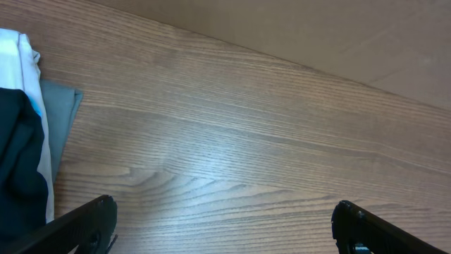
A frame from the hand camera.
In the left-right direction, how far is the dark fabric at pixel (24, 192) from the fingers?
19.9 cm left.
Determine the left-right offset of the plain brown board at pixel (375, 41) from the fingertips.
24.5 cm right or so.
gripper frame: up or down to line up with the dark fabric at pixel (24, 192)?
Move the gripper down.
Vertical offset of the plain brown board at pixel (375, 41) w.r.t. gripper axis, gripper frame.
Jog 3.4 cm up.
